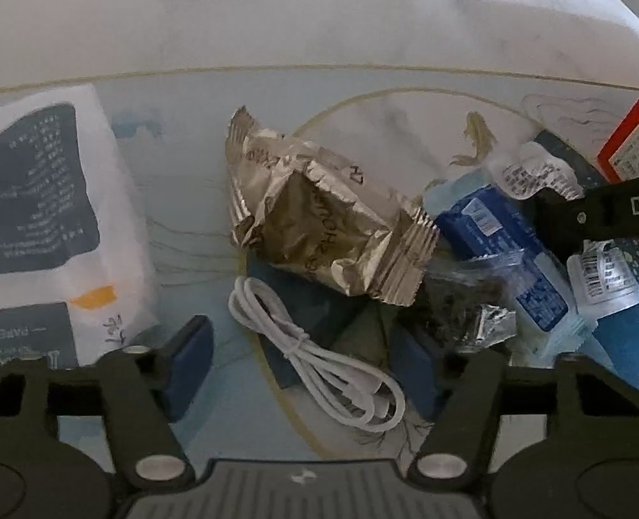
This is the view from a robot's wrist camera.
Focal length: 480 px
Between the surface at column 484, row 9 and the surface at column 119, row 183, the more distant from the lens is the surface at column 484, row 9.
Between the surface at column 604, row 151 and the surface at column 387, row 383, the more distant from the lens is the surface at column 604, row 151.
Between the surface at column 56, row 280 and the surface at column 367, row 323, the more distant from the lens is the surface at column 367, row 323.
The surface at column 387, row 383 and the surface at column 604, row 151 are 22 cm apart.
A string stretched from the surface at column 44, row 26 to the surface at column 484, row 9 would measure 35 cm.
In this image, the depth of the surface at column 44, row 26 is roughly 25 cm.
